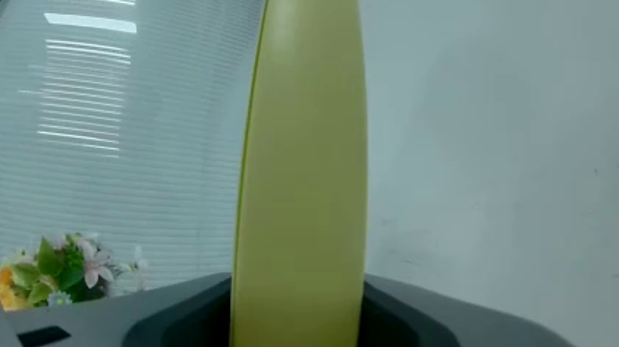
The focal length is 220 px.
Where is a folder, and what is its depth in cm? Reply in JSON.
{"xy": [304, 221], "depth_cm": 7.4}
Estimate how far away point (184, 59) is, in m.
0.698
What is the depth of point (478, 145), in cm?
39.5
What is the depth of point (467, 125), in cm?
42.2
